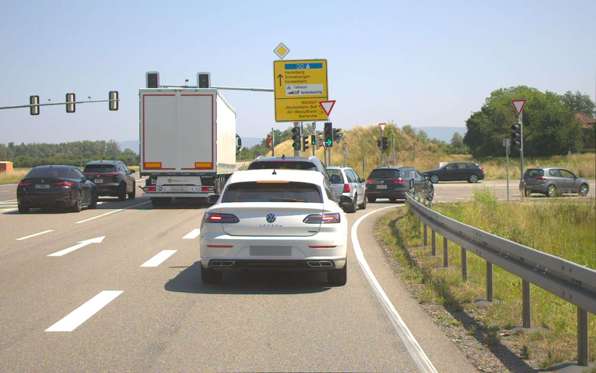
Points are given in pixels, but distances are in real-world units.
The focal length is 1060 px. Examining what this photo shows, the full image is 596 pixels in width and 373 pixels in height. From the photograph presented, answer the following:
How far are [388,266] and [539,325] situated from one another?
5709 mm

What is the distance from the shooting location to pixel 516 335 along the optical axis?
384 inches

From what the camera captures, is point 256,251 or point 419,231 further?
point 419,231

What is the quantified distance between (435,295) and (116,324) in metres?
4.00

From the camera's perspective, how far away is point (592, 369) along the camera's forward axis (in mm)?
7844

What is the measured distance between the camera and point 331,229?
488 inches

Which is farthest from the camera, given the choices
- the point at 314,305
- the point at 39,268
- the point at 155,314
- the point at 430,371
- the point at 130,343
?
the point at 39,268

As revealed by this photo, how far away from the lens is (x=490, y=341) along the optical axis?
373 inches

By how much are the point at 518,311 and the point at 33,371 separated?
5.68 m

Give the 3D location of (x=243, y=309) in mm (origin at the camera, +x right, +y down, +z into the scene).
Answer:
(-545, 1307, 11064)

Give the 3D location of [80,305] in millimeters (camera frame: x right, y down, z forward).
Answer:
(-2302, 1297, 11369)

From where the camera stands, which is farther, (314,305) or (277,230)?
(277,230)

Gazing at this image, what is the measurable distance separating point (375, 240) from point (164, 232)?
16.4 ft

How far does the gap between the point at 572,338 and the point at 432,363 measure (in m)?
1.92

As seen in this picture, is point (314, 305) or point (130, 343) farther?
point (314, 305)

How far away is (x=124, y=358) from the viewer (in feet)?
27.4

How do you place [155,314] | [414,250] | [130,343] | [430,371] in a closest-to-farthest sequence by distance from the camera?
[430,371]
[130,343]
[155,314]
[414,250]

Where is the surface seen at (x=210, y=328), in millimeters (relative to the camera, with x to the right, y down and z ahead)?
(-788, 1333, 9804)

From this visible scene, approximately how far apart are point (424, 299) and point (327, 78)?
4038 cm

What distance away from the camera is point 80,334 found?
9.44 meters

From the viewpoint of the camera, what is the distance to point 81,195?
1261 inches

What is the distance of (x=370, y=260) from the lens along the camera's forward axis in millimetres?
16690

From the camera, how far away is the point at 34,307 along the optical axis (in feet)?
36.8
